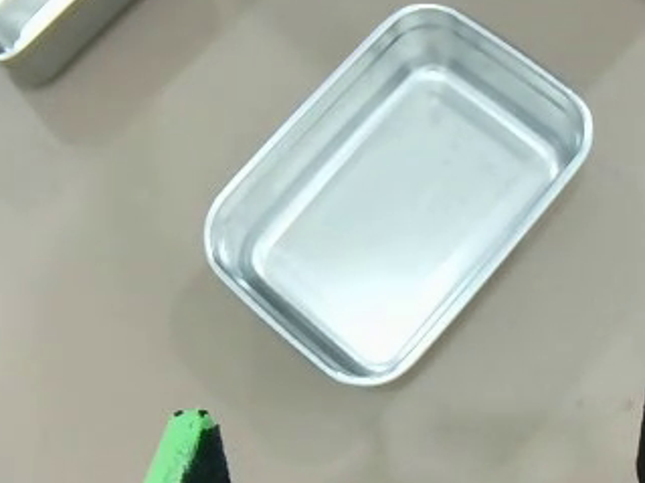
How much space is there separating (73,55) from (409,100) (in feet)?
0.753

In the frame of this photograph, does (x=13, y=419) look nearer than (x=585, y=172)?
No

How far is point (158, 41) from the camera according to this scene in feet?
1.524

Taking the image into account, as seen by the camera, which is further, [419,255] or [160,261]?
[160,261]

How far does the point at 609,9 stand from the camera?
41.2 centimetres

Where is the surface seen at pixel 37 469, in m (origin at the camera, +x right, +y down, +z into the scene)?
(-0.173, 0.134, 0.405)

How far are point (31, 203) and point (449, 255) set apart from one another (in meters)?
0.266

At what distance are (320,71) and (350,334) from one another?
0.522ft

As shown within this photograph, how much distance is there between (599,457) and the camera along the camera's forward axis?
350mm

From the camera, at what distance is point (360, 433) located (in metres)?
0.376

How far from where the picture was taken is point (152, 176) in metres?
0.438

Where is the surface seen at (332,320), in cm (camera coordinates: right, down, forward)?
(0.5, 4.2, 39.3)

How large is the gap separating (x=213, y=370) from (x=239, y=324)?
0.097 ft

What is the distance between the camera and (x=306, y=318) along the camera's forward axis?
0.393m

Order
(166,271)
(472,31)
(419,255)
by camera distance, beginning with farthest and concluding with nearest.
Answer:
1. (166,271)
2. (419,255)
3. (472,31)

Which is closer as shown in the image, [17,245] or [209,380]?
[209,380]

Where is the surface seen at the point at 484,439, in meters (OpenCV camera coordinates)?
(0.082, 0.103, 0.364)

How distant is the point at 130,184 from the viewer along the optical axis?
44.0 centimetres

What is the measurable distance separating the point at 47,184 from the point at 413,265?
239 mm

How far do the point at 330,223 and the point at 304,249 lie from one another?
0.068 ft

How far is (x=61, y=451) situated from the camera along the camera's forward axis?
0.405m

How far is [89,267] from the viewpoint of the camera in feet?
1.414

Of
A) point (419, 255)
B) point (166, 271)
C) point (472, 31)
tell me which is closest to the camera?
point (472, 31)
